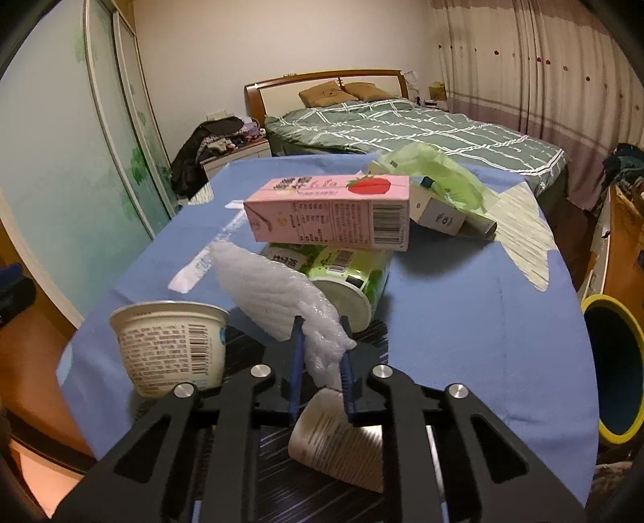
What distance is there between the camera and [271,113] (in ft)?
6.588

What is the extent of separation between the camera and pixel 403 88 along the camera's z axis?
238.8 cm

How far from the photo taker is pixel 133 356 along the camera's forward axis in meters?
0.107

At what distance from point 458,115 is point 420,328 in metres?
2.336

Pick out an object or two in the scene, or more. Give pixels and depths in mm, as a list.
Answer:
- small white box (438, 215): 227 mm
- green-labelled tub (345, 281): 153 mm
- pale green plastic bag (447, 177): 209 mm

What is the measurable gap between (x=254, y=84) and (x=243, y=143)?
0.652m

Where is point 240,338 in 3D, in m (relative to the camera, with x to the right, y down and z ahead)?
(-0.067, 0.064, 0.195)

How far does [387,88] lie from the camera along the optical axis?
2311mm

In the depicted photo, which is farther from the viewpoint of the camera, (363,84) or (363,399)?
(363,84)

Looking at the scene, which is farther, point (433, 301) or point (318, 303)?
point (433, 301)

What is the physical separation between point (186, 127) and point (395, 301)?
2.408m

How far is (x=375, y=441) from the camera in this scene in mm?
88

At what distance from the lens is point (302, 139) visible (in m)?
1.465

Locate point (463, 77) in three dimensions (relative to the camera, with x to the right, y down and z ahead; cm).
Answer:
(180.6, -233.1, 204.1)

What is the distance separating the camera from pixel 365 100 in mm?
1975

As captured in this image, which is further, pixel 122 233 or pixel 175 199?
pixel 175 199

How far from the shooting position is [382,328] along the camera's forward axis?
0.186m

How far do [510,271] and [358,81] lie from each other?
280.2 cm
